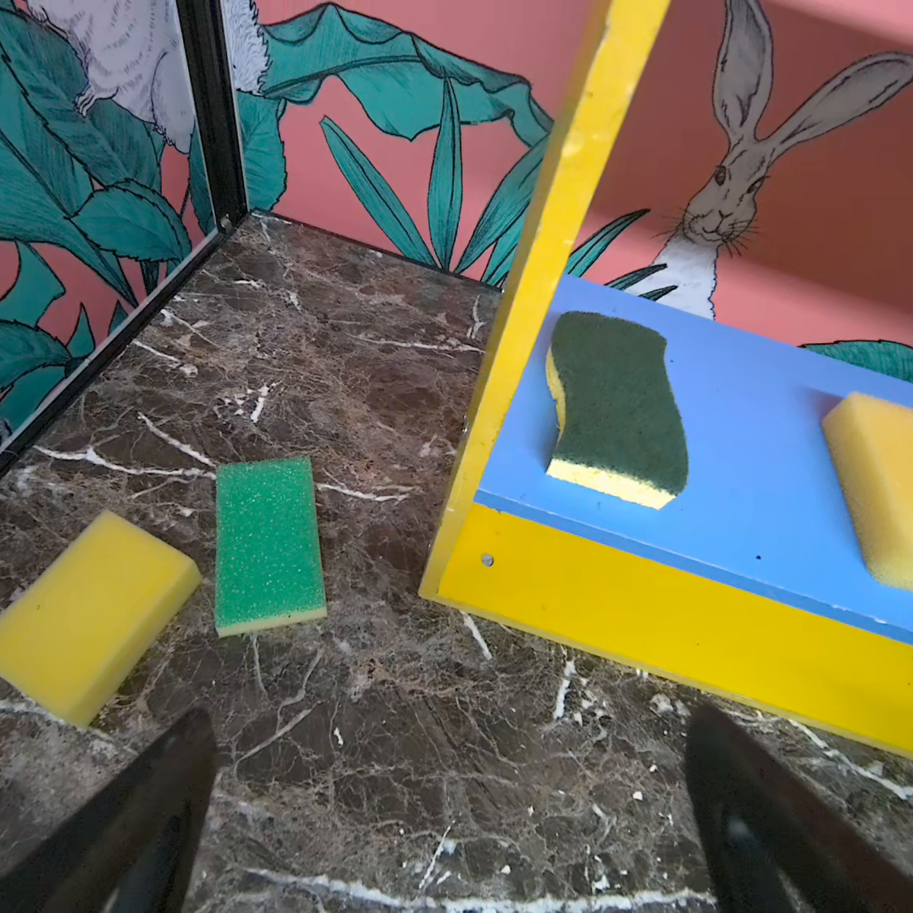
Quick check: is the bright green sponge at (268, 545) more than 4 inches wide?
No

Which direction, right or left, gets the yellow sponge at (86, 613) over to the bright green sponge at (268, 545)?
Right

